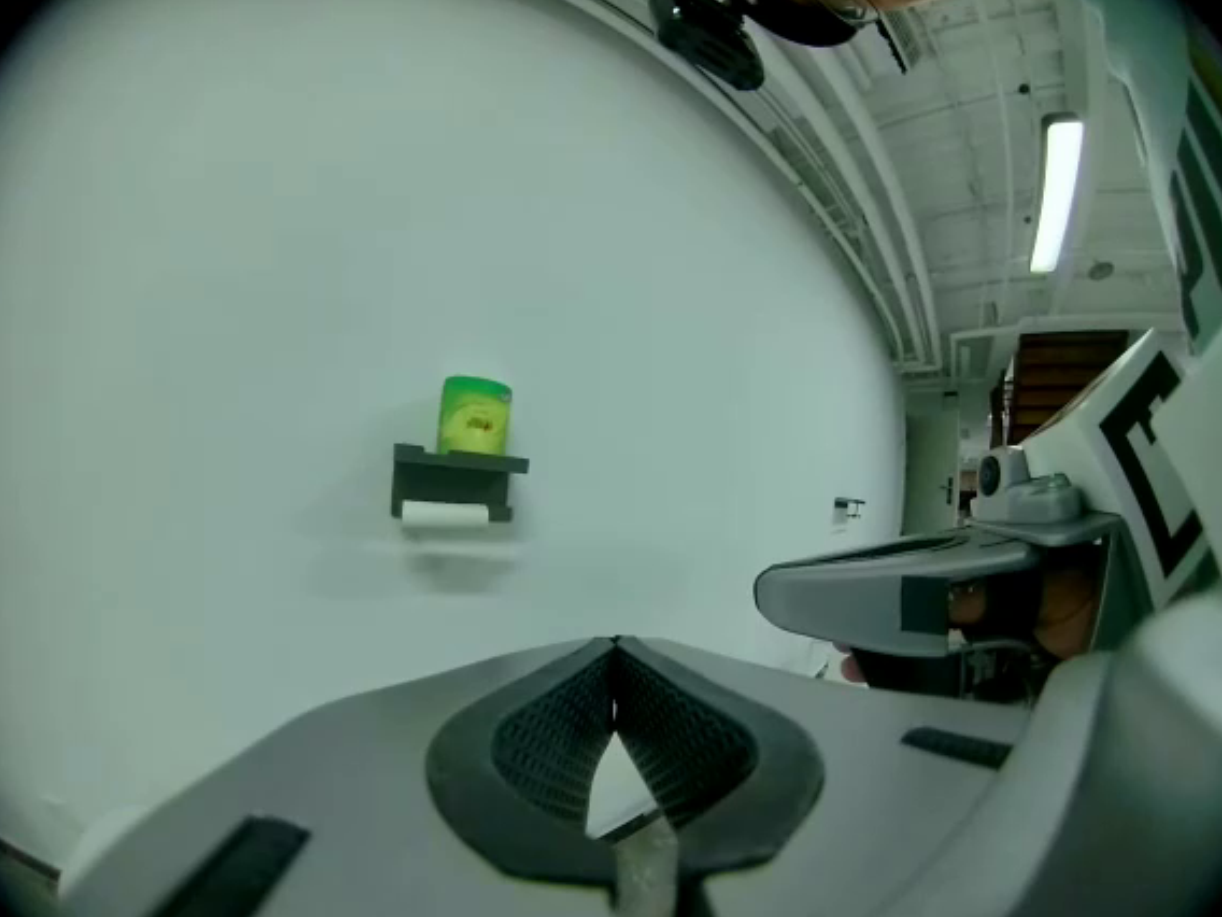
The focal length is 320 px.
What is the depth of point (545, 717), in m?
0.07
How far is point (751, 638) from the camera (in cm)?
94.8
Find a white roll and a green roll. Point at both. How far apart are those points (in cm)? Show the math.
White roll: pixel (418, 515), depth ~ 33.9 cm
Green roll: pixel (476, 407), depth ~ 38.0 cm
Difference in the image plane ~ 14.1 cm
Depth difference = 38.0 - 33.9 = 4.1 cm
Distance = sqrt(difference in the image plane**2 + depth difference**2) = sqrt(14.1**2 + 4.1**2) = 14.7 cm
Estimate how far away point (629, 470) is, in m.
0.63
